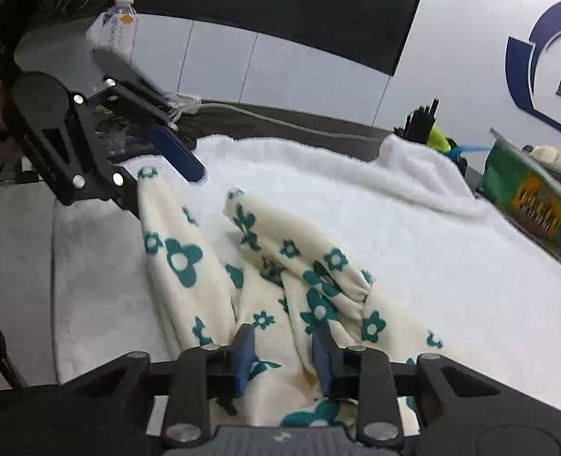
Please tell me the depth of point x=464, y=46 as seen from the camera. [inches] Looks like 89.5 inches.
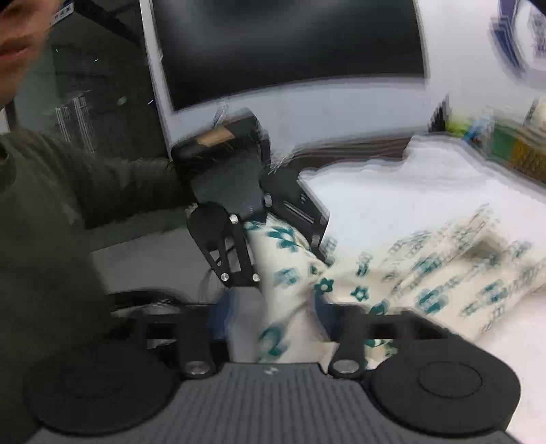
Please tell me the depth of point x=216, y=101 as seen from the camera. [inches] Looks like 70.9 inches.
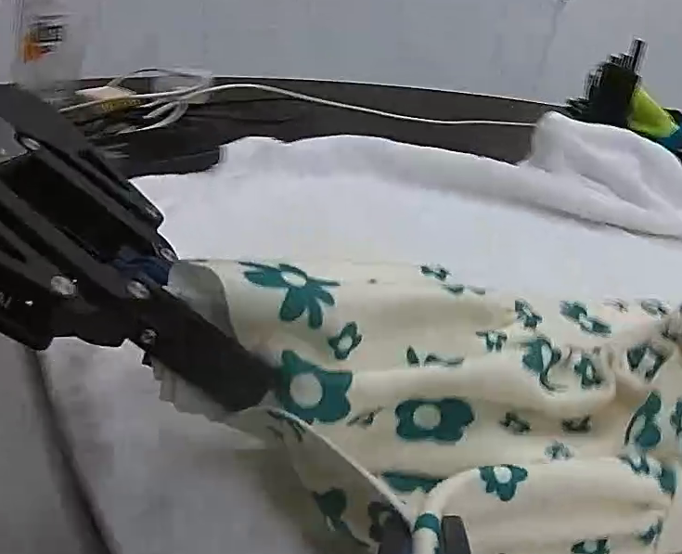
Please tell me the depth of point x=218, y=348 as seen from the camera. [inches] Looks like 7.4 inches.
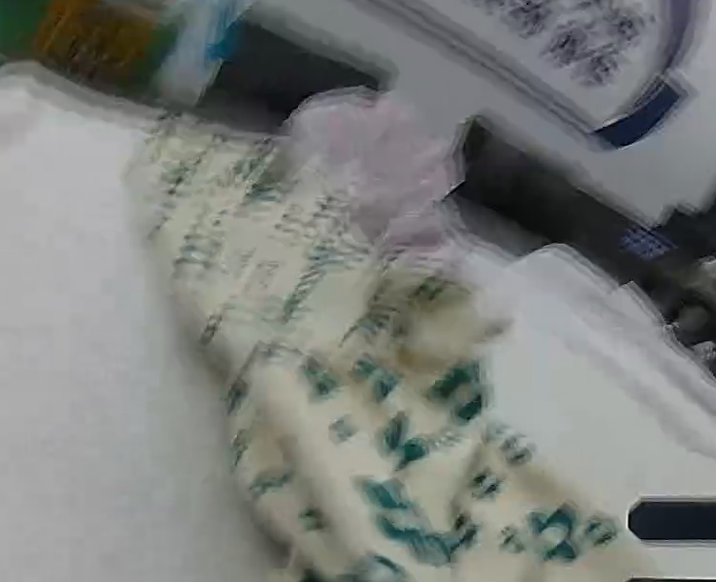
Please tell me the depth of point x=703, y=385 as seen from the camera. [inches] Looks like 32.9 inches.
